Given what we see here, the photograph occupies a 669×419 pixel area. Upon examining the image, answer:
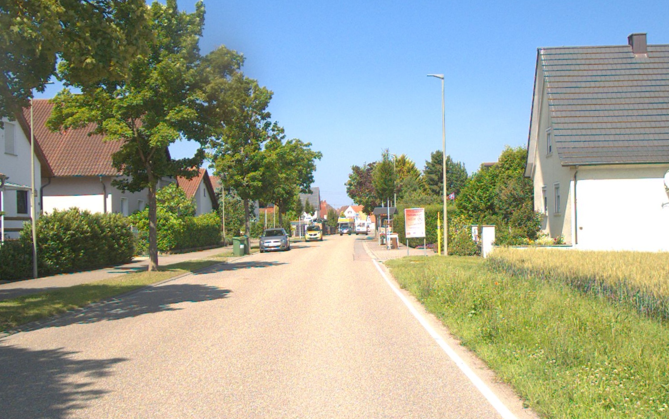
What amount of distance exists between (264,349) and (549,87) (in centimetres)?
2964

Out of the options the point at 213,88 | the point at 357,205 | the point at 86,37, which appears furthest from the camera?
the point at 357,205

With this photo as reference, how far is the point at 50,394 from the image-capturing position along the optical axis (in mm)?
6827

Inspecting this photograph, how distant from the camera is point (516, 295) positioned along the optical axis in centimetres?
1201

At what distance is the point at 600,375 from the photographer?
664cm

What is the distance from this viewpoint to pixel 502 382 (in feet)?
23.4

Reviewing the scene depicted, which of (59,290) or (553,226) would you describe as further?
(553,226)

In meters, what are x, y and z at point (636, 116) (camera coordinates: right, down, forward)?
(14.30, -4.18, 33.96)

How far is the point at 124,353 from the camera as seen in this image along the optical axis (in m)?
8.97

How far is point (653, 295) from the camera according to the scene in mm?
10836

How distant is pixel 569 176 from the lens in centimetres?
3285

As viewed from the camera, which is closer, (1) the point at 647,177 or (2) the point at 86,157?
(1) the point at 647,177

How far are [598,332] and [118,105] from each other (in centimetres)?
1832

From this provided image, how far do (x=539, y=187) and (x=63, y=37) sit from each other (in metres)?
31.2

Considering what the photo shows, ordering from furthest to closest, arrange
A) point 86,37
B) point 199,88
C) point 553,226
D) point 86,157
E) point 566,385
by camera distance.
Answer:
point 86,157, point 553,226, point 199,88, point 86,37, point 566,385

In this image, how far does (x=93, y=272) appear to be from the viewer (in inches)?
1102

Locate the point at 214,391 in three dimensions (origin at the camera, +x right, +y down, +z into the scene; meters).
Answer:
(-1.09, 1.58, 6.56)

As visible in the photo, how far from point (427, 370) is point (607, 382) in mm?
2066

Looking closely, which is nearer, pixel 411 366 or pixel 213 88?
pixel 411 366

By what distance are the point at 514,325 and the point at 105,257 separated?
959 inches

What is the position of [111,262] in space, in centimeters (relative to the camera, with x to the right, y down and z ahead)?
(-985, 226, 3206)

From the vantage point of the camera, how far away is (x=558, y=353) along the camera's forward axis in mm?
7294

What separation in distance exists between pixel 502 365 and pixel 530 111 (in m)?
32.4
